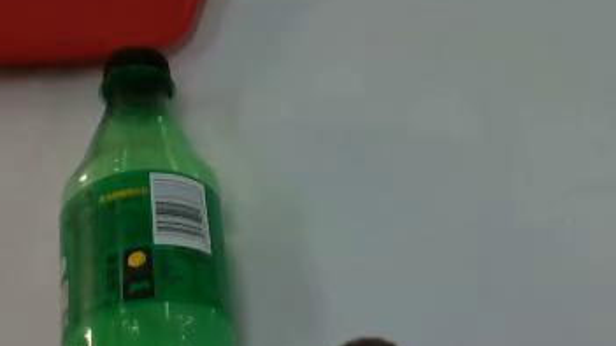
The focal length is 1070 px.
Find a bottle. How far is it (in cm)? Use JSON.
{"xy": [146, 294], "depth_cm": 37.6}
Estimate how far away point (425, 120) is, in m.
0.497
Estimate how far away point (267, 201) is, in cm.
46.9
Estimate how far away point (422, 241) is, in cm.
45.5
